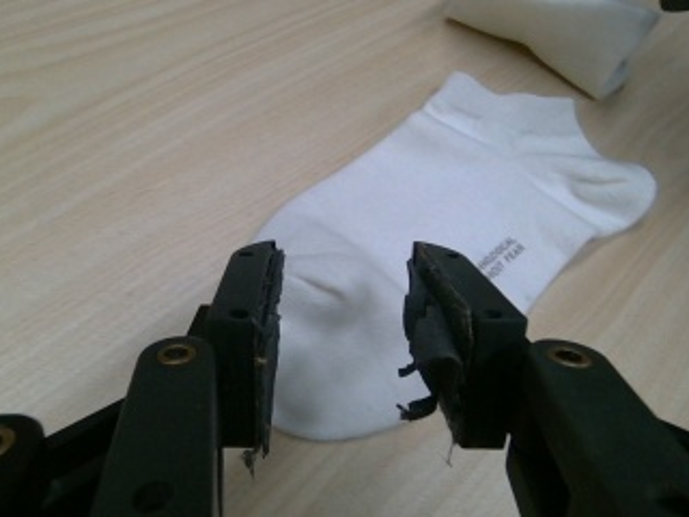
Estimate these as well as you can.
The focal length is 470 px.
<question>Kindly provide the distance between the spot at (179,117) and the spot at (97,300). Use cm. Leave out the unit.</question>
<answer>7.8</answer>
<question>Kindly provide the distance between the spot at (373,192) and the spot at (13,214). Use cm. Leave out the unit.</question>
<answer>11.9</answer>
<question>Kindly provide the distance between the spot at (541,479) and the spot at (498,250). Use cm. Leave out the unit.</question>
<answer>11.3</answer>
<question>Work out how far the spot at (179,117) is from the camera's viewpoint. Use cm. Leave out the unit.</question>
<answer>17.2</answer>
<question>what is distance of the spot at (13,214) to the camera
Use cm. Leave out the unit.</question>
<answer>13.6</answer>
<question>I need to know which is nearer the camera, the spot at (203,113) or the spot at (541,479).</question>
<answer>spot at (541,479)</answer>
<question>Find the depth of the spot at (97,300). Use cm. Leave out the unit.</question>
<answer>13.0</answer>
